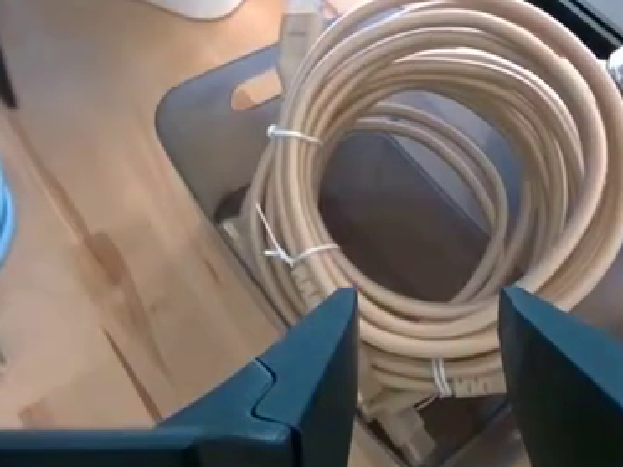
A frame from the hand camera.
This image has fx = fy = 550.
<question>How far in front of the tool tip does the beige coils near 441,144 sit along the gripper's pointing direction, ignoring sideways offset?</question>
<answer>About 19.0 cm</answer>
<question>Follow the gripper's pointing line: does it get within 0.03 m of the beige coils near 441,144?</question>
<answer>Yes</answer>
